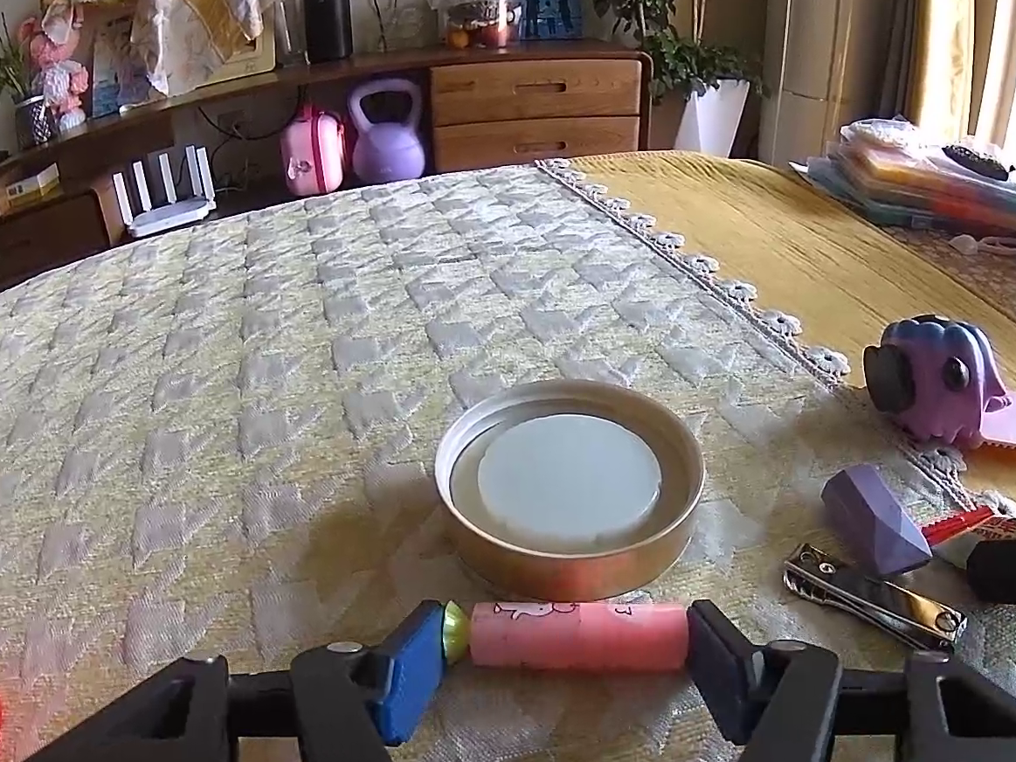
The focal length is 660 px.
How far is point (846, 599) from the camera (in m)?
0.168
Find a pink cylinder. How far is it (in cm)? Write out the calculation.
Location: (512, 634)
Edges: (579, 603), (579, 669)
Apparent size = 669 - 603 = 66 px
Real size ≈ 1.6 cm
Distance = focal length · real size / apparent size = 660 · 1.6 / 66 = 16.0 cm
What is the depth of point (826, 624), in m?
0.167
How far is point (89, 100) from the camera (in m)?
1.200
